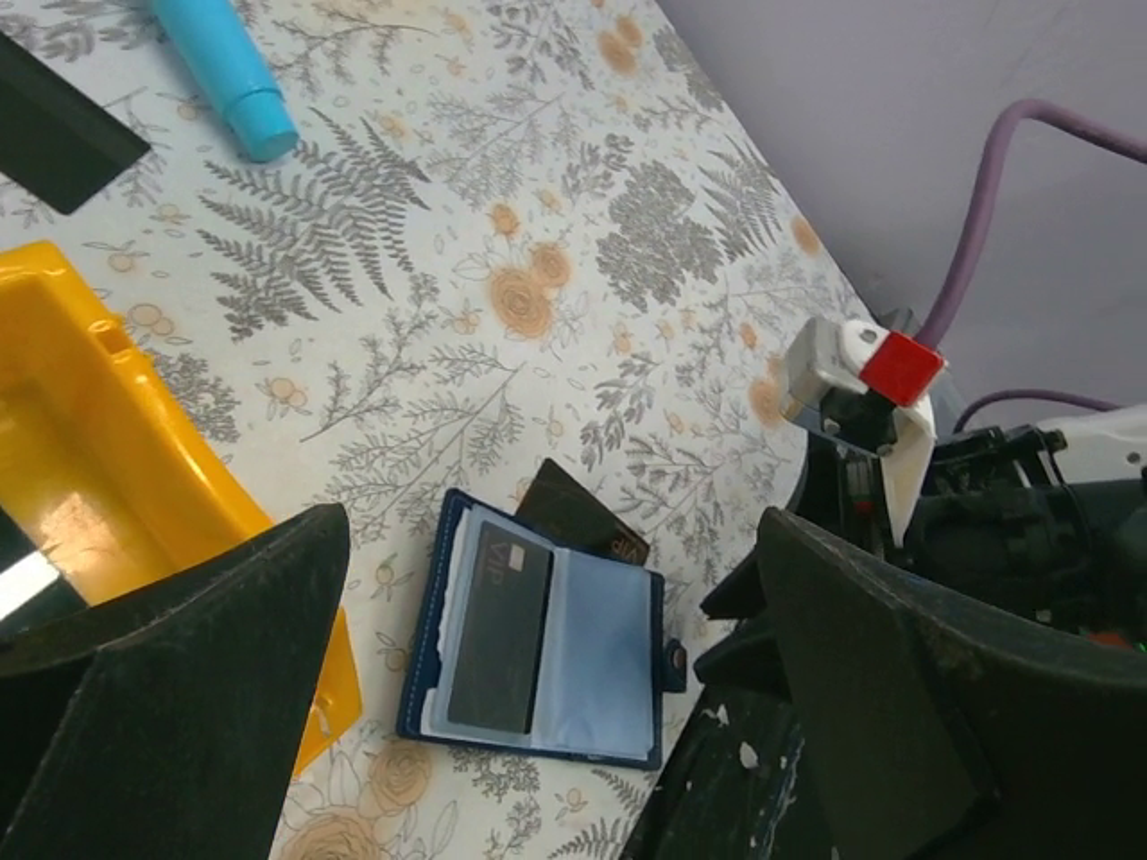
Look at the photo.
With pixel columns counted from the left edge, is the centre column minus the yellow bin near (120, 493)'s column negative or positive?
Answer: positive
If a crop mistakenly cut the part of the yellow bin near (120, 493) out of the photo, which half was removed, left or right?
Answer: left
